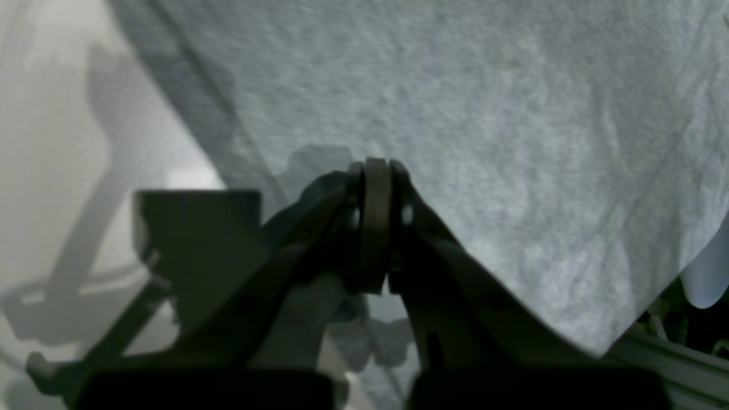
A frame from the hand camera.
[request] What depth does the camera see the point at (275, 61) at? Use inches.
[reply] About 4.8 in
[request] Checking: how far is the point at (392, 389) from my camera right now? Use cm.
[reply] About 15.6 cm
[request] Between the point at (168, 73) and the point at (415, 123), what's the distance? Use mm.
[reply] About 101 mm
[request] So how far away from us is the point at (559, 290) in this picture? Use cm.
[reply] About 19.8 cm
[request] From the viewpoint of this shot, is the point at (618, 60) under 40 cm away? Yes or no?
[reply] Yes
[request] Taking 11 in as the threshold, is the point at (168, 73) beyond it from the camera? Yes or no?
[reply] No
